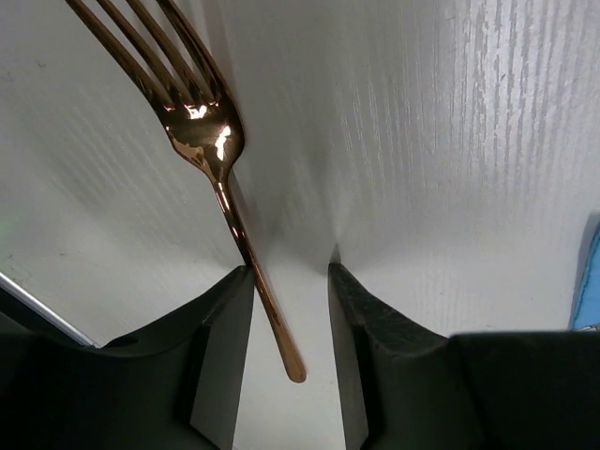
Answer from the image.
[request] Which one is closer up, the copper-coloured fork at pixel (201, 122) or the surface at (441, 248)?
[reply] In the depth comparison of the copper-coloured fork at pixel (201, 122) and the surface at (441, 248), the closer one is the copper-coloured fork at pixel (201, 122).
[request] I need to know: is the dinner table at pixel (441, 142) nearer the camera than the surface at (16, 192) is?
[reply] Yes.
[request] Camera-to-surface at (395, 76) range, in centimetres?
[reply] The distance from the camera to the surface at (395, 76) is 9.2 centimetres.
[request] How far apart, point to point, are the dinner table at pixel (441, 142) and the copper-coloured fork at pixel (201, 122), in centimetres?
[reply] The dinner table at pixel (441, 142) and the copper-coloured fork at pixel (201, 122) are 6.8 centimetres apart.
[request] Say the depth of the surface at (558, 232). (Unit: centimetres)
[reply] Relative to the camera, the surface at (558, 232) sits at a depth of 12.1 centimetres.
